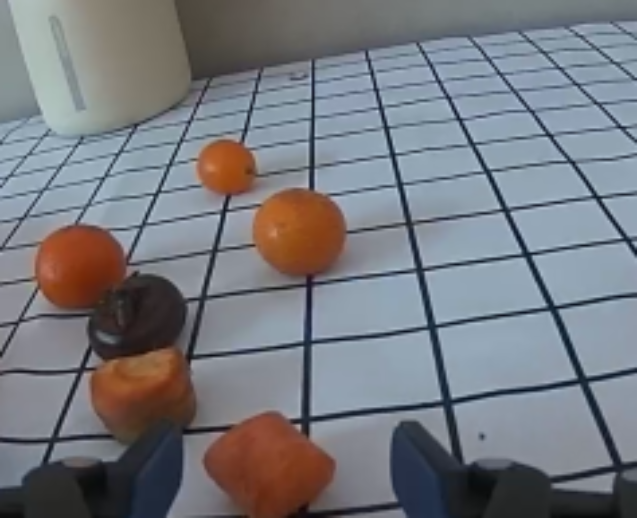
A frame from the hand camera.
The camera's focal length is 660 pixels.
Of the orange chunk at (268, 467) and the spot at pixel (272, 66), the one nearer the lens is the orange chunk at (268, 467).
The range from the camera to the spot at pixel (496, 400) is 210 millimeters.
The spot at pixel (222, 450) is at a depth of 180 millimeters.
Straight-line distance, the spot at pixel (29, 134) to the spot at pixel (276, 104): 231 millimeters.
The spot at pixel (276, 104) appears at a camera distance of 495 millimeters.
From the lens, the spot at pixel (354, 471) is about 196 millimeters away.
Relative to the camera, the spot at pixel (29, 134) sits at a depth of 551 millimeters.
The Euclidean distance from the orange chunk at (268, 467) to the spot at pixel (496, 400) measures 81 millimeters.
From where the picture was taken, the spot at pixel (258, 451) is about 177 millimeters away.
